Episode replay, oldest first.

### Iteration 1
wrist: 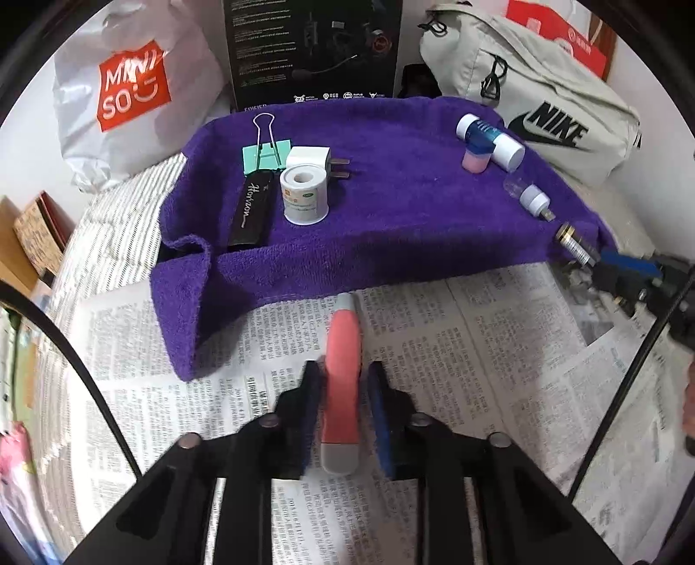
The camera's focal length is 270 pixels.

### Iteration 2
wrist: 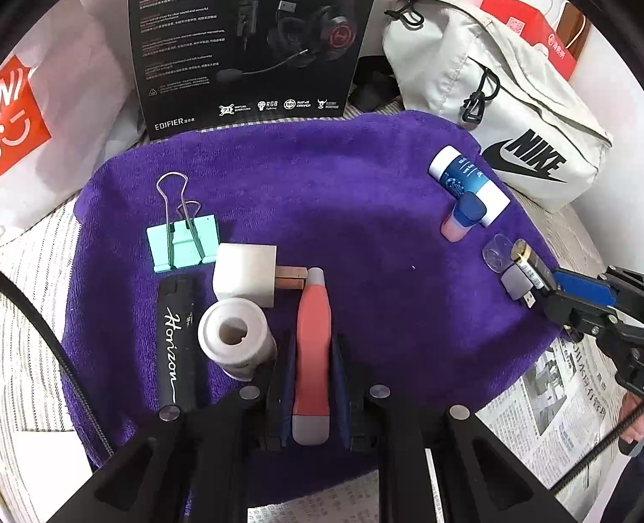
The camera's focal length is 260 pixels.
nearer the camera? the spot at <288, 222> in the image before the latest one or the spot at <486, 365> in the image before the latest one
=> The spot at <486, 365> in the image before the latest one.
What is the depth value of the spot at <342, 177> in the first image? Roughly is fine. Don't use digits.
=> One hundred eighty-eight millimetres.
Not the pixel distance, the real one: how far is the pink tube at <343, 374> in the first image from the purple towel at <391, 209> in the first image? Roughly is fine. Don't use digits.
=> One hundred nineteen millimetres.
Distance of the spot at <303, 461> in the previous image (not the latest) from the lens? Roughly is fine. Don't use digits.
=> Sixty-nine millimetres.
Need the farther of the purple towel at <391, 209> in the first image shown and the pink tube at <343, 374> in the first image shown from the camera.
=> The purple towel.
